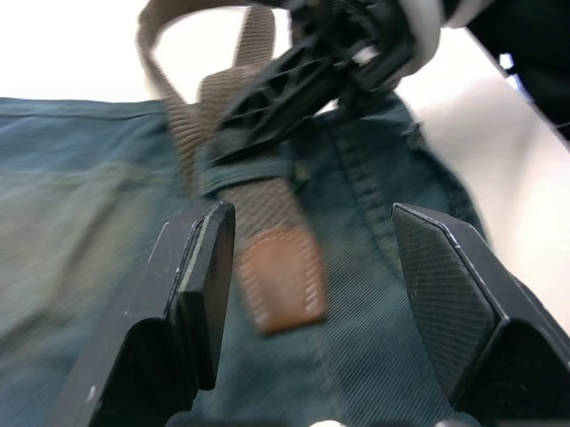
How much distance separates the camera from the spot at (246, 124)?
About 6.8 in from the camera.
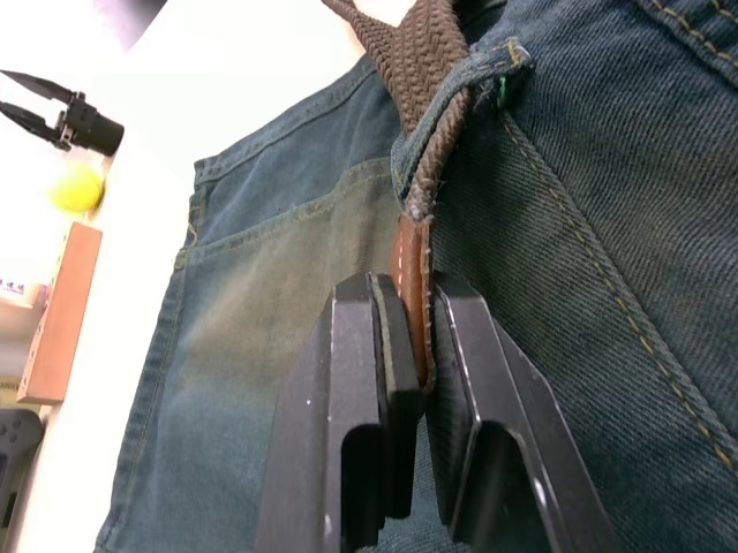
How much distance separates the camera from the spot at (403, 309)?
About 2.9 in from the camera.
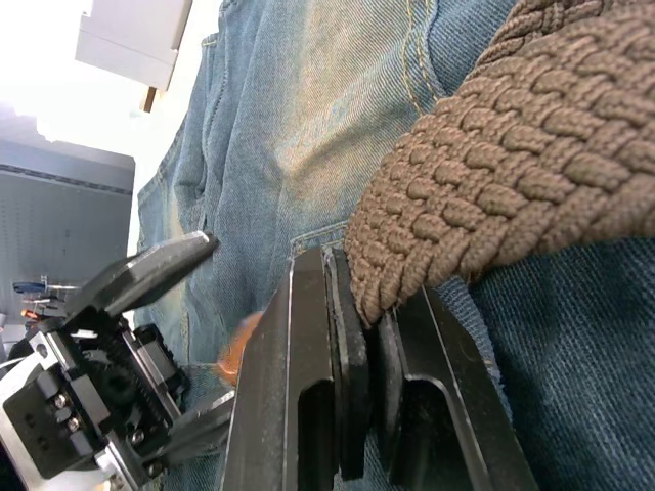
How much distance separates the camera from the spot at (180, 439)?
About 6.5 in from the camera.
